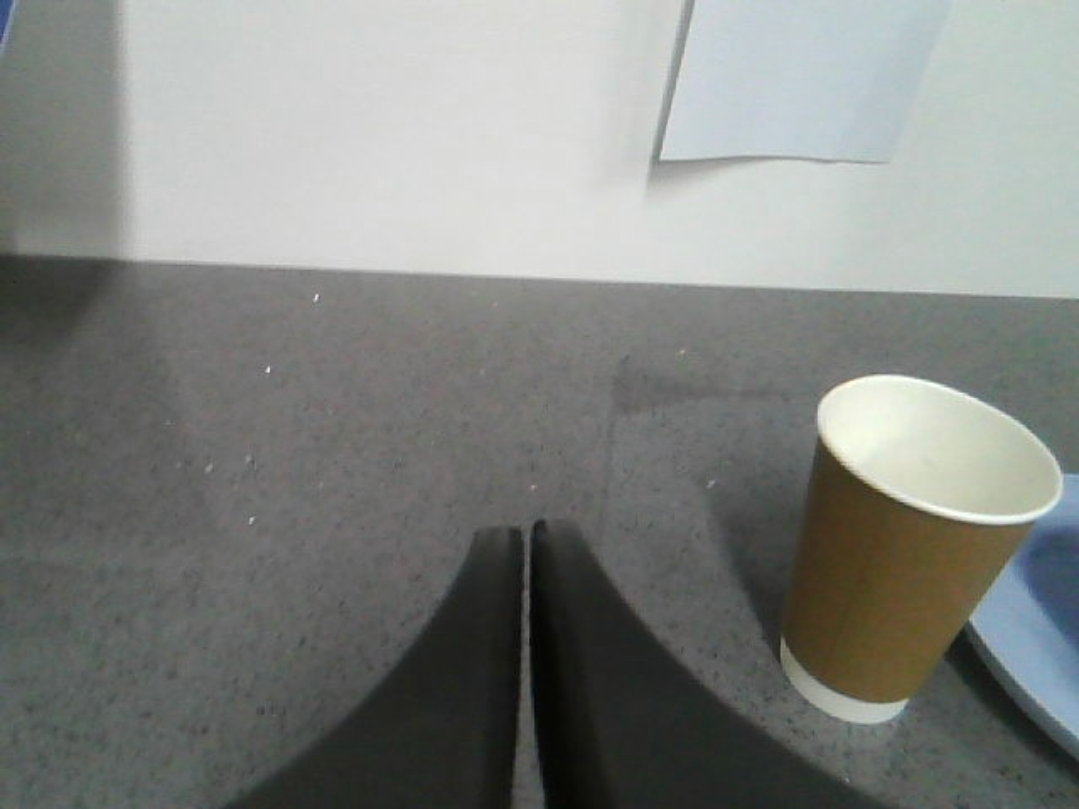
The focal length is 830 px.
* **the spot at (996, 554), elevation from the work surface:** 106 millimetres.
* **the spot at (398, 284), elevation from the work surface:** 0 millimetres.
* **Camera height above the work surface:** 309 millimetres.
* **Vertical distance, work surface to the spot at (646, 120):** 134 millimetres.
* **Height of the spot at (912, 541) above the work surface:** 107 millimetres.
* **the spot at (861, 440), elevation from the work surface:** 102 millimetres.
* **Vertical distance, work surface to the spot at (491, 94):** 146 millimetres.
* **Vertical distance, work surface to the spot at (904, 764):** 0 millimetres.
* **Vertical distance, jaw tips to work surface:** 221 millimetres.
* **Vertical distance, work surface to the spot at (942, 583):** 91 millimetres.
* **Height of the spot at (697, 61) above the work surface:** 182 millimetres.
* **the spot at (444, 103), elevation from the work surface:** 137 millimetres.
